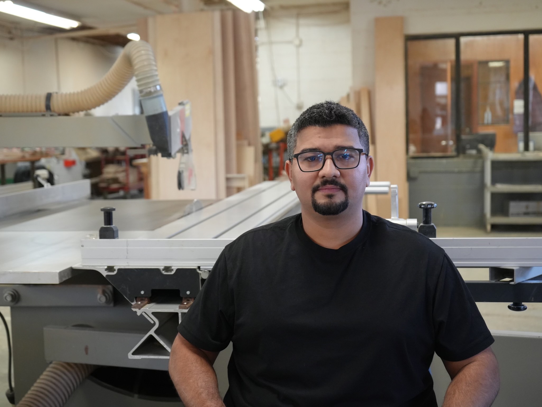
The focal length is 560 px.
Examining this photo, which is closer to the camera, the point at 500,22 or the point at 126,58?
the point at 126,58

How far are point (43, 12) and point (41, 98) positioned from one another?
219 inches

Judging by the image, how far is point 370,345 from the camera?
1.16 m

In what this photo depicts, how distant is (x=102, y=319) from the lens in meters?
1.88

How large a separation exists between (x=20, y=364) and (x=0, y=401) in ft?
2.93

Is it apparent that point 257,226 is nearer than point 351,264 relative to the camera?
No

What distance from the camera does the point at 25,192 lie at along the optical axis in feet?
10.1

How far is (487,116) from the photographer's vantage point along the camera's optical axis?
6.86 m

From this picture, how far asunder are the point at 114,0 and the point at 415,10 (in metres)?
3.77

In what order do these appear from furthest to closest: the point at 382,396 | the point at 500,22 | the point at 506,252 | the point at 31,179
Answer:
the point at 31,179, the point at 500,22, the point at 506,252, the point at 382,396

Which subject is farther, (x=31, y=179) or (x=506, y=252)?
(x=31, y=179)

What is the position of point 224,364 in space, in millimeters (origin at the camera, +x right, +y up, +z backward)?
(-154, -531, -1840)

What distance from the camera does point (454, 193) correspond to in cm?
668

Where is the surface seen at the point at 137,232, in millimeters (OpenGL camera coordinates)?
(-522, -114, -2166)

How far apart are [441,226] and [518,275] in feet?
17.7

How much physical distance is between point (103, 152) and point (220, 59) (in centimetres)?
481

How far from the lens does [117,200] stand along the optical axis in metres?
3.45

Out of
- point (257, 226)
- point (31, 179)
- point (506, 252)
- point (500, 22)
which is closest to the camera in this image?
point (506, 252)

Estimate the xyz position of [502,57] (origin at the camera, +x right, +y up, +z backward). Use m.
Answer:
(2.77, 1.74, -6.73)

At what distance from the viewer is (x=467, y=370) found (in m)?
1.17

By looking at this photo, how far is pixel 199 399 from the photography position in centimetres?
121

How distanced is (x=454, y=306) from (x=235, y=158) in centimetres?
407

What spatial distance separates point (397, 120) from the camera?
6187mm
